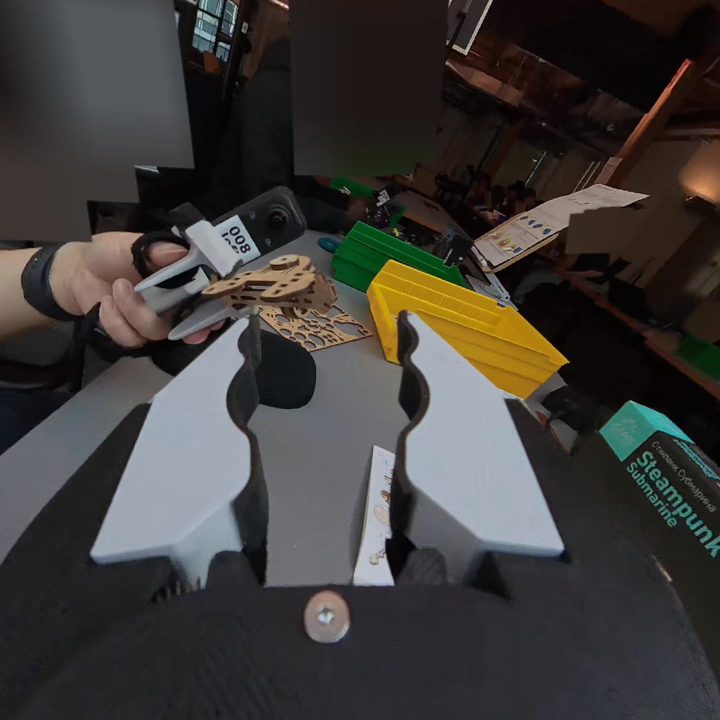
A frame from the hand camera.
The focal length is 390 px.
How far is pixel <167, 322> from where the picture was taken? about 27 cm
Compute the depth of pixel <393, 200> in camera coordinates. about 129 cm
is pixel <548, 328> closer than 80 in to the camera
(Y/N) N
